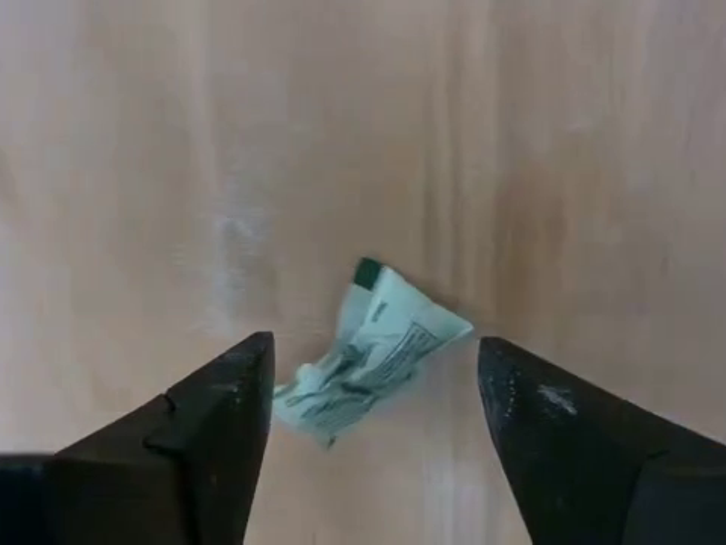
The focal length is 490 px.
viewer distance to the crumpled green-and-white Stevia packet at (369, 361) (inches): 4.9
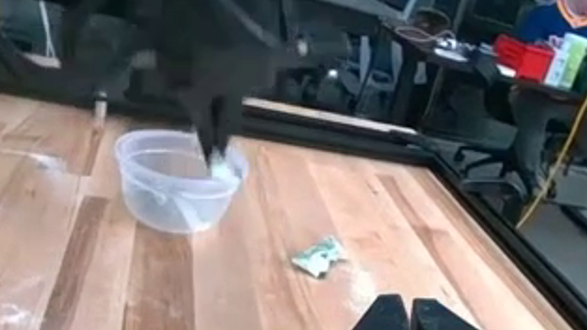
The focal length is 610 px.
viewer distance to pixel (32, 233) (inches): 17.3
